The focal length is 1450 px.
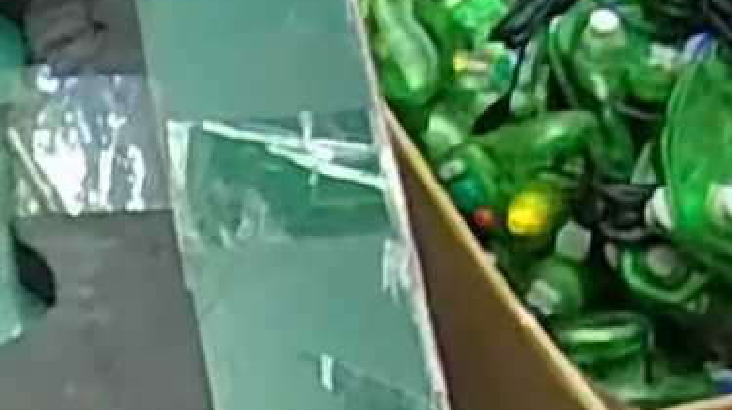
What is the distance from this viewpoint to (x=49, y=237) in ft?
1.188

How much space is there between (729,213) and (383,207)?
1.177 feet

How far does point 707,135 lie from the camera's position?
0.746 m

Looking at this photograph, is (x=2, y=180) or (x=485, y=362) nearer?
(x=2, y=180)

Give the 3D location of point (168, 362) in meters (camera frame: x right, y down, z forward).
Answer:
(-0.045, 0.036, 0.333)

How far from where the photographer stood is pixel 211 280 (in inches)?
15.12

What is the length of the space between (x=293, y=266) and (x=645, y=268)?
426 mm

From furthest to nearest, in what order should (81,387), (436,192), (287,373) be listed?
(436,192) > (287,373) > (81,387)

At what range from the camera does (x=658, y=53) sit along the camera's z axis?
0.778 m

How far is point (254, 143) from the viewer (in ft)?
1.347

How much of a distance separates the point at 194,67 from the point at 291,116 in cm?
3.1

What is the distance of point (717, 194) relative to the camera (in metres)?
0.724

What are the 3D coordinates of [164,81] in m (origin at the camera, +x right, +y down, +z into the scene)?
(-0.057, -0.035, 0.406)

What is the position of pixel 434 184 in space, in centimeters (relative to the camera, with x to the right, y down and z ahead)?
(3.6, -1.1, 78.3)

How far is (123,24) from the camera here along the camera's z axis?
1.326ft

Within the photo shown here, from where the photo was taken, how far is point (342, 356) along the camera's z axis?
376 mm

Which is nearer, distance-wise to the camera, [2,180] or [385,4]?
[2,180]

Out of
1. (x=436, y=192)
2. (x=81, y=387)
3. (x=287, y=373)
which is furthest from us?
(x=436, y=192)

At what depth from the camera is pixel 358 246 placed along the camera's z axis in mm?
397

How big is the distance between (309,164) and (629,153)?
0.418 meters

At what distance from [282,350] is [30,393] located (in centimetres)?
7.3

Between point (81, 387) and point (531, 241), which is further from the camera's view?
point (531, 241)

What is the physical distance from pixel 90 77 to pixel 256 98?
5.1 centimetres
